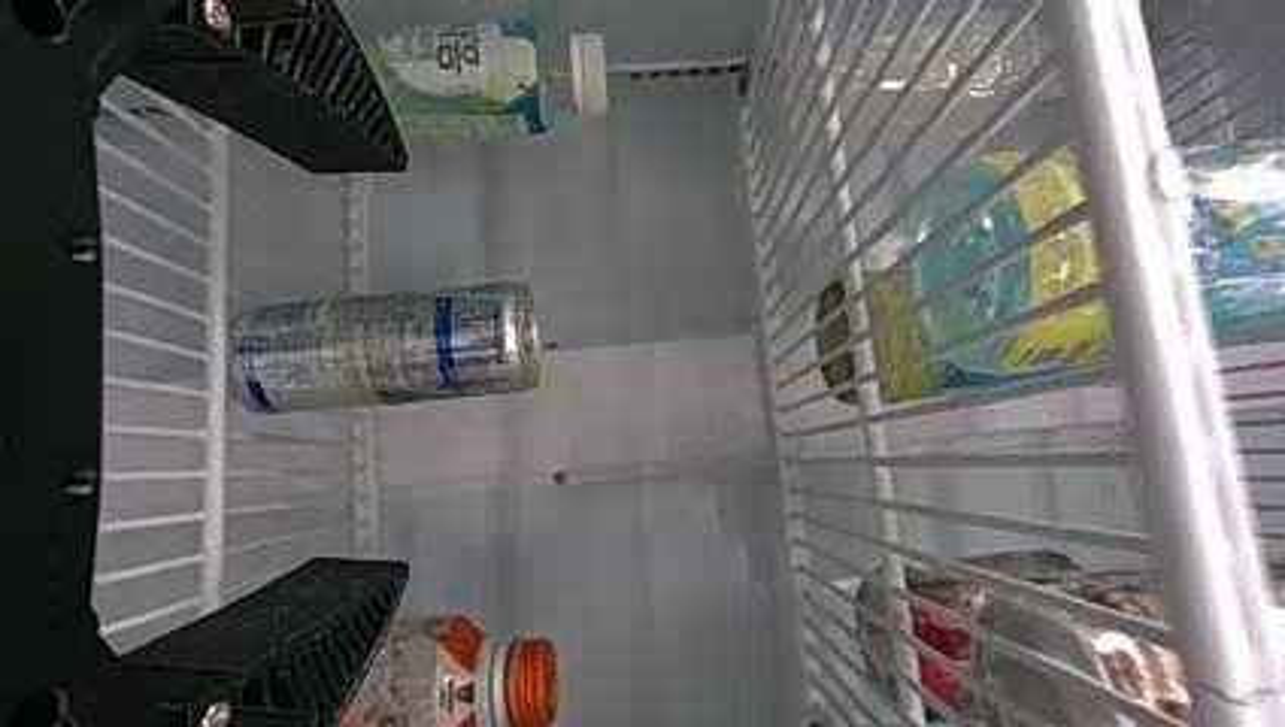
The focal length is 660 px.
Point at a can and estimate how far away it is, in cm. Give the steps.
Position in the image: (350, 352)
Edge pixels: (232, 363), (537, 335)
Apparent size = sqrt((537 - 232)^2 + (363 - 335)^2) = 306 px
Real size: about 13.4 cm
Distance = focal length * real size / apparent size = 660 * 13.4 / 306 = 28.9 cm
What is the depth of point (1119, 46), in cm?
12.4
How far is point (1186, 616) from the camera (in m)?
0.111
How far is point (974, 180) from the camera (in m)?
0.186
